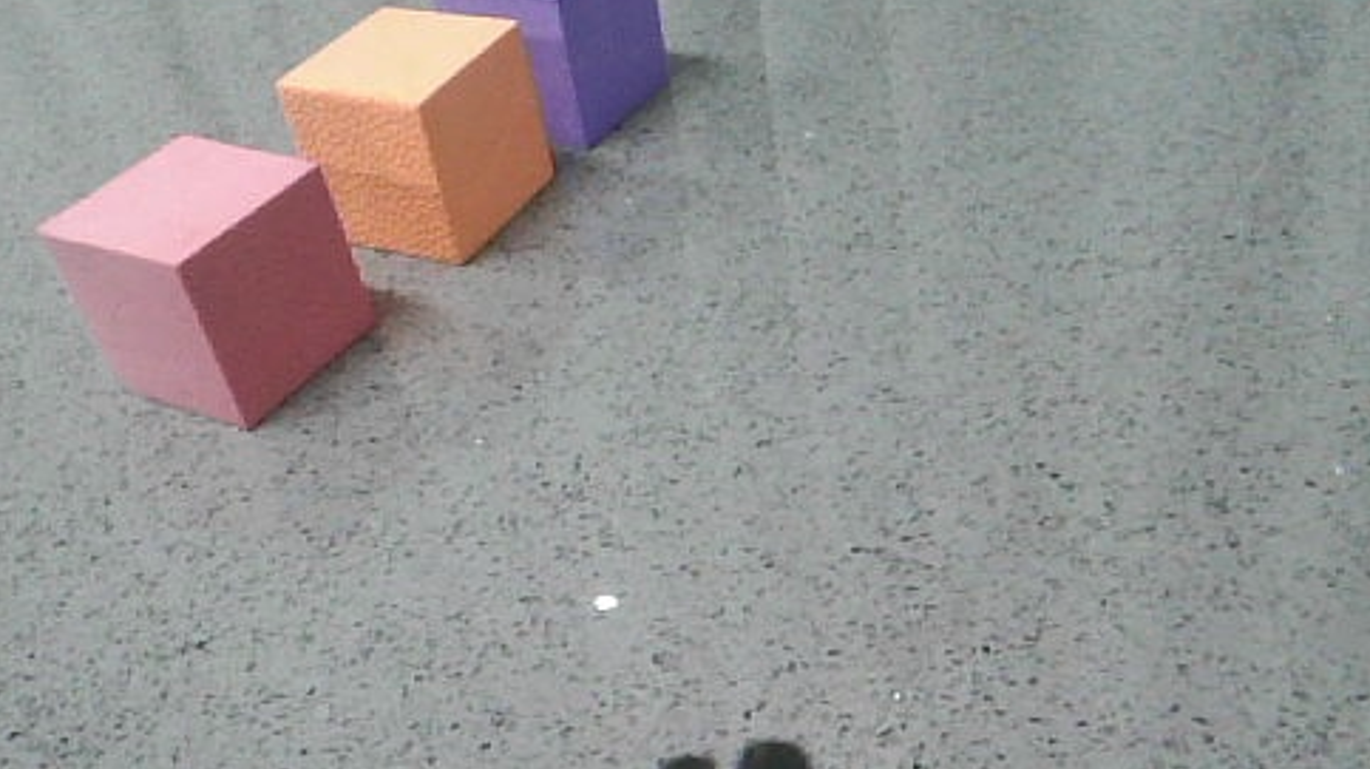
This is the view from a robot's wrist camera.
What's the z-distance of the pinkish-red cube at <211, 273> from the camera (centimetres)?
39.7
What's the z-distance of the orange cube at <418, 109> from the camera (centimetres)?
44.3
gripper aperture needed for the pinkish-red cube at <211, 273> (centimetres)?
8.2
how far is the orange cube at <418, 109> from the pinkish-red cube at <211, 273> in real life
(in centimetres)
8.9
